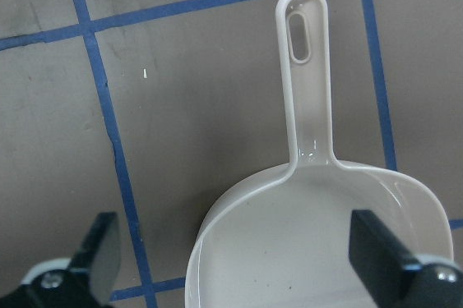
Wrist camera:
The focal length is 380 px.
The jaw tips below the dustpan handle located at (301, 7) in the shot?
Yes.
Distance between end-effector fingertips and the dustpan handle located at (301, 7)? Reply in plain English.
23 centimeters.
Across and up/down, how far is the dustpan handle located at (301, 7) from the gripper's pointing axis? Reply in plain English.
It's 6 centimeters to the right and 10 centimeters up in the gripper's frame.
